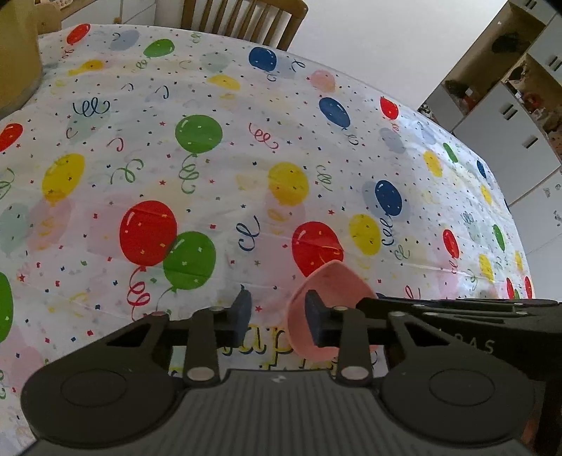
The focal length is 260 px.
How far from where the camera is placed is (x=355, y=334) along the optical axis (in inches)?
3.20

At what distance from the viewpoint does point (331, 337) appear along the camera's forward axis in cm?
9.6

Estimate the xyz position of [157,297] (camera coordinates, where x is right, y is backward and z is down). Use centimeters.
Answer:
(-7.5, -14.9, 4.0)

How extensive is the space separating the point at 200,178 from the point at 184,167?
16 millimetres

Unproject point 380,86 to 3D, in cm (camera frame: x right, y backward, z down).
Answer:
(47.6, -101.9, -68.6)

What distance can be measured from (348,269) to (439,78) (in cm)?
129.1

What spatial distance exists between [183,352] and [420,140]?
43.5 cm

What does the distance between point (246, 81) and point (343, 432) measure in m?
0.326

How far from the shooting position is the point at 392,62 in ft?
2.927

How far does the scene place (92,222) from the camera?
0.497 feet

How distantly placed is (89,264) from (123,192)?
0.194ft

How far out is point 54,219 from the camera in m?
0.140

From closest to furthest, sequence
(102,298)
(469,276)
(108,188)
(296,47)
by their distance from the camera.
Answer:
(102,298)
(108,188)
(469,276)
(296,47)

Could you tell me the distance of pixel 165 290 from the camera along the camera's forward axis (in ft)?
0.502

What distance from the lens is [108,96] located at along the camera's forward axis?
20.0 centimetres

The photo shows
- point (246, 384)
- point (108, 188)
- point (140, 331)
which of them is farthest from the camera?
point (108, 188)

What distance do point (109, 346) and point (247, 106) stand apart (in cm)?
25.7

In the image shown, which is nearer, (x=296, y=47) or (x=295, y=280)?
(x=295, y=280)

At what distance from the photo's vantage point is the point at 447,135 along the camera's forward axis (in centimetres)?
43.9

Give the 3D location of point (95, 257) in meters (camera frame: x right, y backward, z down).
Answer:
(-0.121, -0.143, 0.016)

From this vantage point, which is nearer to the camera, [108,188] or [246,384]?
[246,384]

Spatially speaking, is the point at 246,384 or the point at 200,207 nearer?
the point at 246,384

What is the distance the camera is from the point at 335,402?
0.162ft
